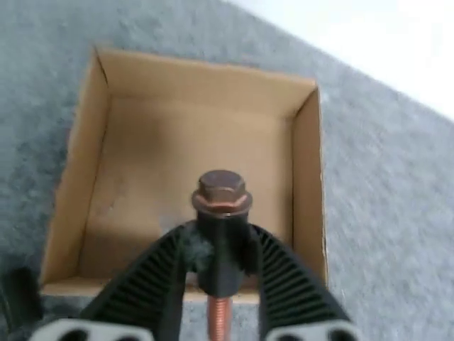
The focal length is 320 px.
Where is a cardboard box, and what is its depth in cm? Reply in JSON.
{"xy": [161, 121], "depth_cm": 25.9}
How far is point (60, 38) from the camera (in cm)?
26.9
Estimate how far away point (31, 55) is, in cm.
26.0
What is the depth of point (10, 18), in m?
0.267
